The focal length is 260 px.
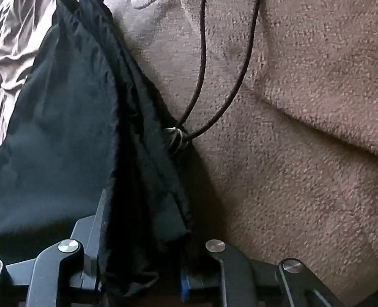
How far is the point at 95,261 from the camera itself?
7.7cm

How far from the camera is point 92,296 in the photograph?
0.068m

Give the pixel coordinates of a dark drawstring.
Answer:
(203,49)

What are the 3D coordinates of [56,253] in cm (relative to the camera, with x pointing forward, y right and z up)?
(7.3, -4.0, -3.3)

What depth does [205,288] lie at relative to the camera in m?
0.074

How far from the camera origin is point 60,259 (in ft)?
0.232

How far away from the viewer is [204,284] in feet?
0.245

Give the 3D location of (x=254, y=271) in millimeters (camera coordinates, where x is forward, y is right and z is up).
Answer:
(78, 22, -38)

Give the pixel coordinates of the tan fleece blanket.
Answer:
(334, 79)

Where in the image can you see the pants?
(68,121)

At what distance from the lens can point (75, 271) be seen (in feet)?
0.240

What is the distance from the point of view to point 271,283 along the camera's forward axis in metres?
0.074

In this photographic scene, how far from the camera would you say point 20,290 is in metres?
0.060
